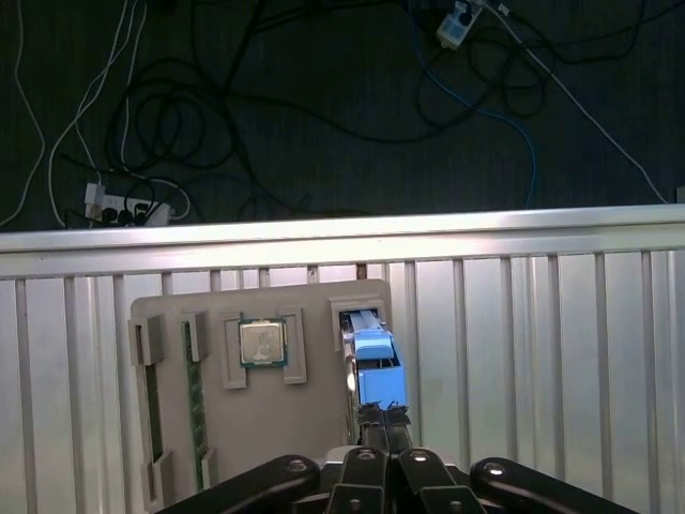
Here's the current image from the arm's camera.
**whether the surface at 214,49 is farther from the viewer than the surface at 329,225**
Yep.

**Pick the nearer of the surface at 194,64 and the surface at 210,330.**
The surface at 210,330.

**How far is the surface at 628,306 from the surface at 194,64? A rough figure will do.**
117 centimeters.

**Now find how far the surface at 329,225 is from the surface at 394,326. A rough figure will do.**
10 centimeters.

